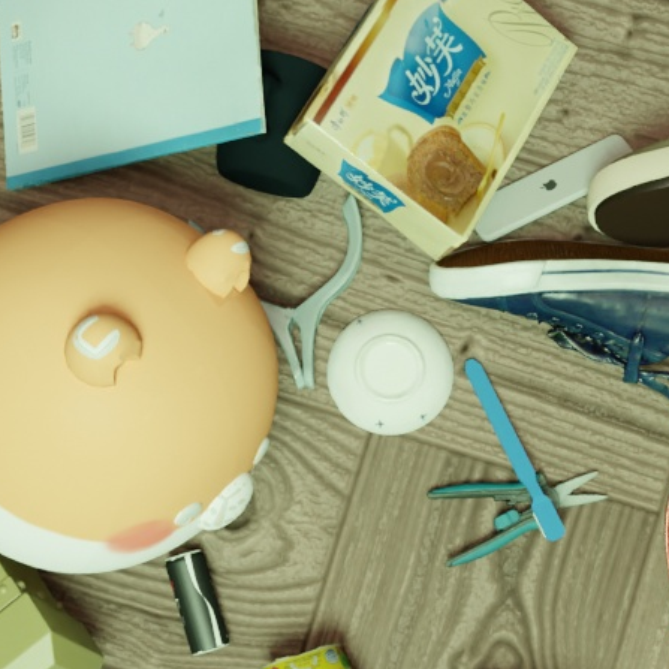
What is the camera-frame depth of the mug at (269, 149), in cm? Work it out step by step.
Edge pixels: (271, 50), (271, 195)
Actual span across the view ≈ 11.3 cm
Span in pixels = 195 − 50 = 145 px
Focal length ≈ 1370 px
Depth = focal length × actual span ÷ span in pixels = 1370 × 11.3 ÷ 145 = 106.8 cm
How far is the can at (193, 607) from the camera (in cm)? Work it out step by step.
Edge pixels: (181, 551), (212, 652)
Actual span across the view ≈ 8.5 cm
Span in pixels = √((212 − 181)² + (652 − 551)²) = 106 px
Depth = focal length × actual span ÷ span in pixels = 1370 × 8.5 ÷ 106 = 109.9 cm
